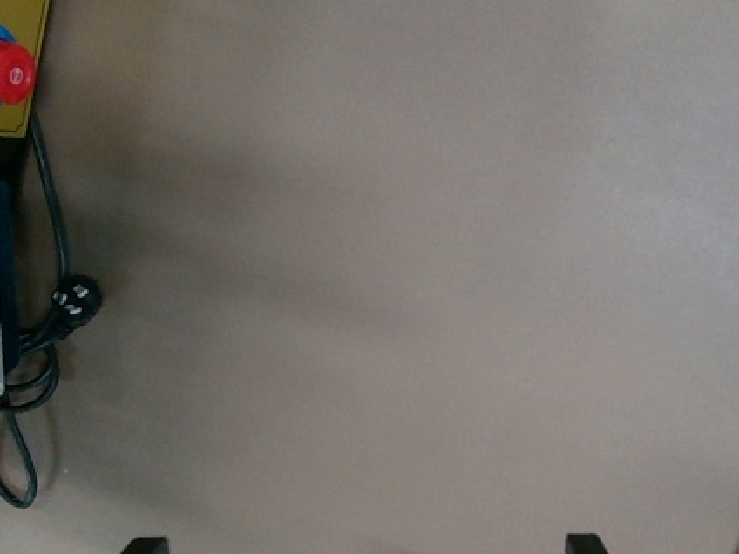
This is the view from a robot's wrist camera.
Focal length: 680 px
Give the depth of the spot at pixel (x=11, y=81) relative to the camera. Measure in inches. Approx. 19.1 inches
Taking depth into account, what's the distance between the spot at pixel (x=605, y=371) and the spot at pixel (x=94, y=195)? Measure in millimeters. Approx. 417 millimeters
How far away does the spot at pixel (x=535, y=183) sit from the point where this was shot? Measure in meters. Approx. 0.492 meters
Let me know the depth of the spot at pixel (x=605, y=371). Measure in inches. Approx. 19.8 inches
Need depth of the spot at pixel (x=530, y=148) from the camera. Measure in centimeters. Approx. 48.9 centimeters
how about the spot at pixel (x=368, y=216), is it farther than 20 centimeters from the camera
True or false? True
